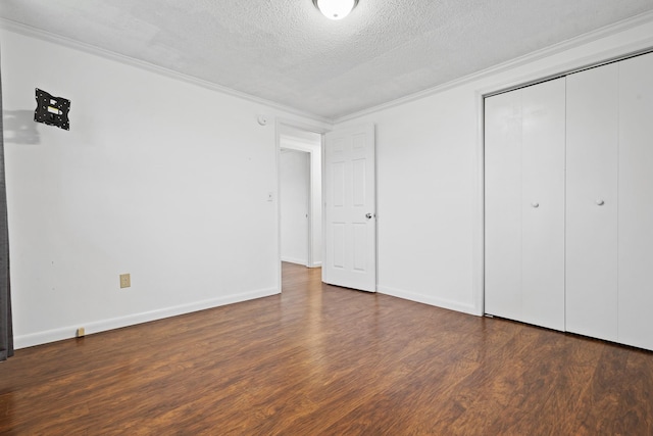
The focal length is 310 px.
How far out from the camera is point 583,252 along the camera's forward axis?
2.55m

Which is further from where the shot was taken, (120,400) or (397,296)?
(397,296)

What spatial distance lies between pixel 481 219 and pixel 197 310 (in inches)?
120

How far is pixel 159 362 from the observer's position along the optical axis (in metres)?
2.13

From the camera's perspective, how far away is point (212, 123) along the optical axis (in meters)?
3.42

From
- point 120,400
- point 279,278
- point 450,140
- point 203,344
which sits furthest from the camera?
point 279,278

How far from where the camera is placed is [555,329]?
8.85ft

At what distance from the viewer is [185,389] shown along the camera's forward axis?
180cm

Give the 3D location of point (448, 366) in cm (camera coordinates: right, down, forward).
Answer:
(81, 99, 207)

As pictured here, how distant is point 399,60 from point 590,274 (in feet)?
7.94

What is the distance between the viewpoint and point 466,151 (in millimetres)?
3229

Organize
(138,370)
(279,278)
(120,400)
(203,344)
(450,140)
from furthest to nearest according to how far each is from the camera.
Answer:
(279,278), (450,140), (203,344), (138,370), (120,400)

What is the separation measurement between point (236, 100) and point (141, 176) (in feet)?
4.52

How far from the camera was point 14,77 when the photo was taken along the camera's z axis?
2328mm

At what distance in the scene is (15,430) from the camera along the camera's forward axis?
145 centimetres

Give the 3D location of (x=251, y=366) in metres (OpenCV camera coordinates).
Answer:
(-0.50, 0.99, 2.08)

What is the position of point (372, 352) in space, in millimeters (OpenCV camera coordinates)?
(340, 987, 2277)

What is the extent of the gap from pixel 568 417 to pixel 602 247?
153cm

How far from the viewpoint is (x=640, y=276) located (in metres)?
2.30

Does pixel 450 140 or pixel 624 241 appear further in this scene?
pixel 450 140

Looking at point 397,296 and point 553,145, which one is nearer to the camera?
point 553,145

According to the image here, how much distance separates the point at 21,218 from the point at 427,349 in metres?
3.21

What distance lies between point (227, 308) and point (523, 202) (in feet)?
10.3
